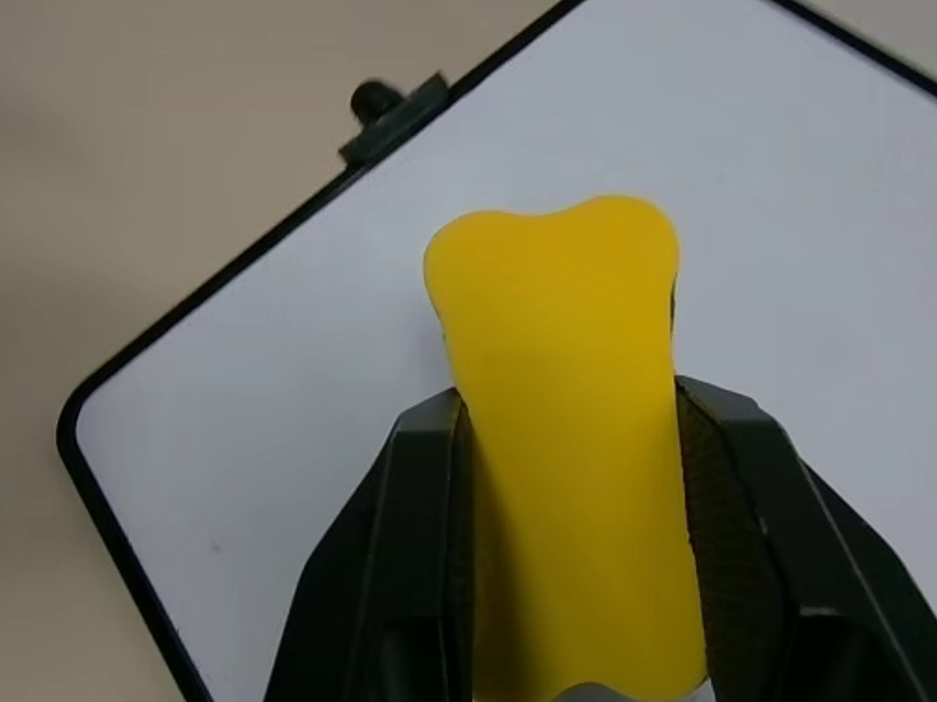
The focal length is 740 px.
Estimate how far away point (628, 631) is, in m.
0.087
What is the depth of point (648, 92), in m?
0.172
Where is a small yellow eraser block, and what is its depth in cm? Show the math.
Position in the image: (553, 303)
Endpoints: (547, 215), (580, 683)
Span in the image = √((580 - 547)² + (683 - 215)²) = 469 px
Actual span ≈ 6.1 cm
Depth = focal length × actual span / span in the image = 740 × 6.1 / 469 = 9.6 cm
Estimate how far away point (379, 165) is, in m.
0.179
